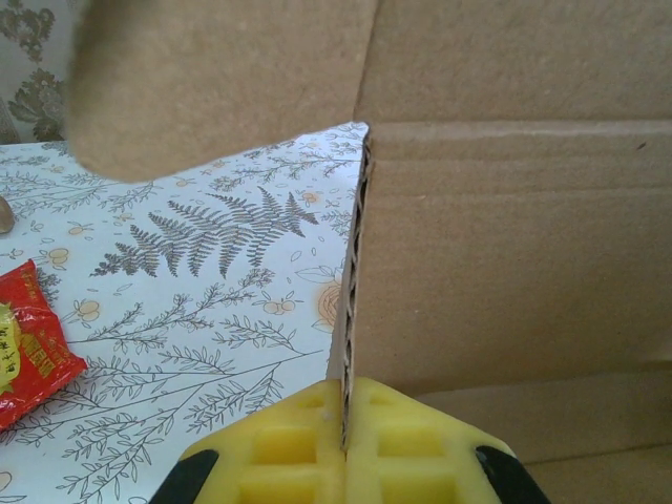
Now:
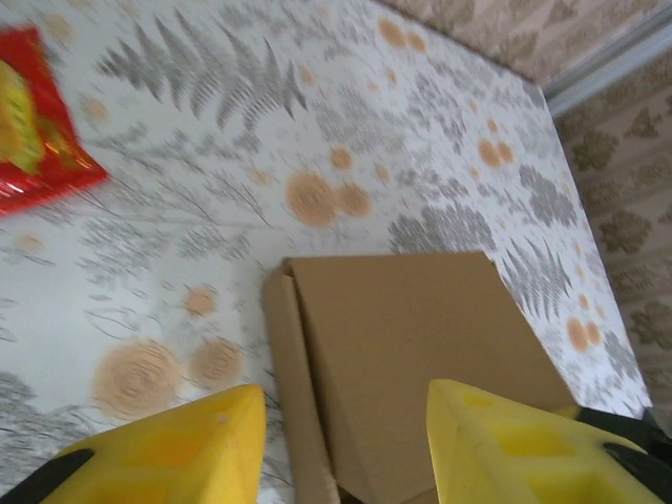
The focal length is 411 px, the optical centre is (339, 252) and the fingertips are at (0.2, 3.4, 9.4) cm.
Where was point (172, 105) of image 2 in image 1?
[169, 275]
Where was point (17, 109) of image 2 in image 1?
[2, 336]
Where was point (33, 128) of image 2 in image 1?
[14, 348]
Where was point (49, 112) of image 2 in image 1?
[34, 328]
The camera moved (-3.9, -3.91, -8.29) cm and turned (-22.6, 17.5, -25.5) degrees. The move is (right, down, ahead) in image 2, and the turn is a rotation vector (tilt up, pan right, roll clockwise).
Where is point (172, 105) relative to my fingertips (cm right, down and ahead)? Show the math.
In image 1: (169, 275)
Lens distortion: small
With the camera's turn undone = (169, 275) rotated by (22.6, -17.5, 25.5) degrees = (19, -41)
Shift in x = 19 - 172 = -153 px
Pixels from centre = 19 - 339 = -320 px
Depth = (focal length * move right - pixels from centre * move ahead) / shift = (411 * (-3.9) - (-320) * (-8.29)) / (-153) = (-1602.9 - 2652.8) / (-153) = -4255.7 / (-153) = 27.8 cm
Right of the camera ≈ -11.4 cm
Down from the camera ≈ -10.1 cm
Offset = (right, down, depth) - fingertips = (-11.4, -10.1, 27.8) - (0.2, 3.4, 9.4) = (-11.6, -13.5, 18.4) cm
Between the fingers? no
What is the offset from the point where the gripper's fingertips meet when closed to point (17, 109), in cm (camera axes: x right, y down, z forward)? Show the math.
In image 1: (2, 336)
Lens distortion: small
With the camera's turn undone = (2, 336) rotated by (22.6, -17.5, 25.5) degrees = (-303, -103)
Shift in x = -303 - 17 = -320 px
Pixels from centre = -303 - 339 = -642 px
Depth = (focal length * move right - pixels from centre * move ahead) / shift = (411 * (-3.9) - (-642) * (-8.29)) / (-320) = (-1602.9 - 5322.18) / (-320) = -6925.08 / (-320) = 21.6 cm
Right of the camera ≈ -17.2 cm
Down from the camera ≈ -7.6 cm
Offset = (right, down, depth) - fingertips = (-17.2, -7.6, 21.6) - (0.2, 3.4, 9.4) = (-17.4, -11.0, 12.2) cm
Between the fingers? no
